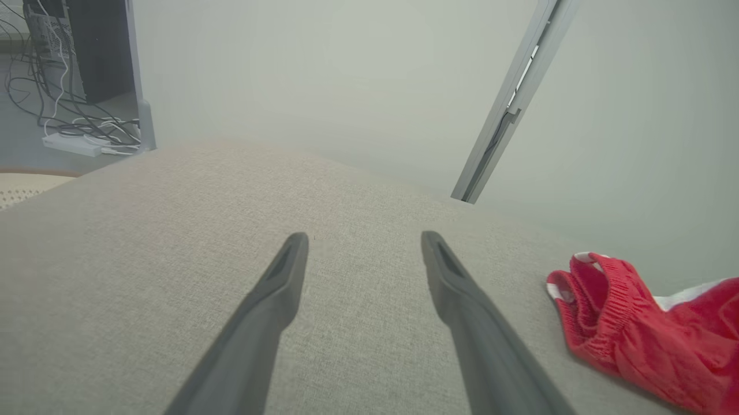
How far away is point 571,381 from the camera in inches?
8.19

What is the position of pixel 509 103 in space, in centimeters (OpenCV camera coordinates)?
(31.4, -22.1, 62.5)

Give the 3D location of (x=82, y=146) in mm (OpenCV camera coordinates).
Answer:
(-1031, -207, 985)

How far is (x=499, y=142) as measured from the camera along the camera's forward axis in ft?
2.188

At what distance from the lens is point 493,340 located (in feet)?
0.205

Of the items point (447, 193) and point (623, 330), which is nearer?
point (623, 330)

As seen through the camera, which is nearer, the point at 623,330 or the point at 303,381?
the point at 303,381

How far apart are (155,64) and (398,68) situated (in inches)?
26.08

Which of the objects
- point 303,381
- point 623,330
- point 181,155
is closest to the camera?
point 303,381

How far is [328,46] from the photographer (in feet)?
2.101

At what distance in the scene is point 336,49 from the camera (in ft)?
2.102

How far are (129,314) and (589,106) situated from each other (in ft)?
2.610

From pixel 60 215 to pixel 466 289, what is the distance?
342 mm

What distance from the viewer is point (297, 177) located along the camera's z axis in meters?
0.386

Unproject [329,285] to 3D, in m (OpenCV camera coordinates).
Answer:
(-0.031, 0.068, 0.233)

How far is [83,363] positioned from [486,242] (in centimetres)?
36.9

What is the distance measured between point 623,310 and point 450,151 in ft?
1.742

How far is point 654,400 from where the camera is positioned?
0.684ft

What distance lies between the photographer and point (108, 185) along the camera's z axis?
0.292m

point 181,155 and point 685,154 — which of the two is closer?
point 181,155

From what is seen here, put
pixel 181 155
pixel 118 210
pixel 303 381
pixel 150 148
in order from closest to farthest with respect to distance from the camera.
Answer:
pixel 303 381
pixel 118 210
pixel 181 155
pixel 150 148

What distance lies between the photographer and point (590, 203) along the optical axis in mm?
676

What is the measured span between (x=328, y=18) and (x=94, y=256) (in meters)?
0.612
